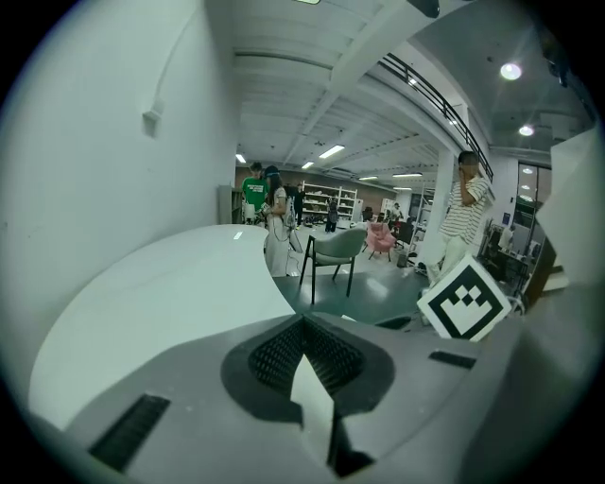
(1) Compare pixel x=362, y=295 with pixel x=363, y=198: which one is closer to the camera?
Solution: pixel x=362, y=295
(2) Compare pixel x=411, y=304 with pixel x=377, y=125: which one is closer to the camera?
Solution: pixel x=411, y=304
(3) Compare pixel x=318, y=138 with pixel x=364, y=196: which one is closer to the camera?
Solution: pixel x=318, y=138
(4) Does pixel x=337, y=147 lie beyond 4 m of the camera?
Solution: no
